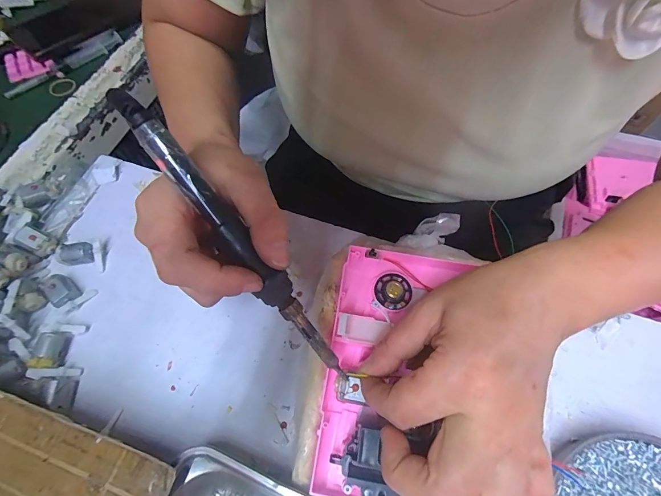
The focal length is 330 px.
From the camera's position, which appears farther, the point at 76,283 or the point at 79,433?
the point at 76,283

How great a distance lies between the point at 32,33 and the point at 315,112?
0.46 metres

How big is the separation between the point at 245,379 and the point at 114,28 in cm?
49.7

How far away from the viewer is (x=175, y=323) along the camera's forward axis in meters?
0.28

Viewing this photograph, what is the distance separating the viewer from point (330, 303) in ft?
0.79

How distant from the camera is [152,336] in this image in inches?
10.62

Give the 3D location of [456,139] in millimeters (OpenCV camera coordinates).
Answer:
(86, -74, 221)

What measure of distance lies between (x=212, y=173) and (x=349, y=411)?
0.572 feet

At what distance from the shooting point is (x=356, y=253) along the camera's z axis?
0.25 m

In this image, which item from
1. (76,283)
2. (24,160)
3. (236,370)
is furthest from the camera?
(24,160)

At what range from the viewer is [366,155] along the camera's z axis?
26.2cm

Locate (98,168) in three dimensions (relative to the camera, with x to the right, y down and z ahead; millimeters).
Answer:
(-245, -84, 344)

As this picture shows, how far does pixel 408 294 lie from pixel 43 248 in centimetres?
31.9

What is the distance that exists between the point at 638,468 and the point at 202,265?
304 mm

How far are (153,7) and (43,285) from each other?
270mm

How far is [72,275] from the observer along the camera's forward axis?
11.50 inches

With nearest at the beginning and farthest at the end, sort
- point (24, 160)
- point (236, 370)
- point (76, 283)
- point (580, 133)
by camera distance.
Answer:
point (580, 133) < point (236, 370) < point (76, 283) < point (24, 160)

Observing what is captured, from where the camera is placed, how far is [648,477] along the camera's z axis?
0.21 meters

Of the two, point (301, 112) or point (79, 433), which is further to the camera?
point (301, 112)

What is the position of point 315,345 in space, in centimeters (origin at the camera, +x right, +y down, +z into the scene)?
(-0.9, 5.8, 19.4)

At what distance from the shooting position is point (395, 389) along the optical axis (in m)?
0.17

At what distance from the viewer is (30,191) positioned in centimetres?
30.9

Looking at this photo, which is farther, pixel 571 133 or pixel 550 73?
pixel 571 133
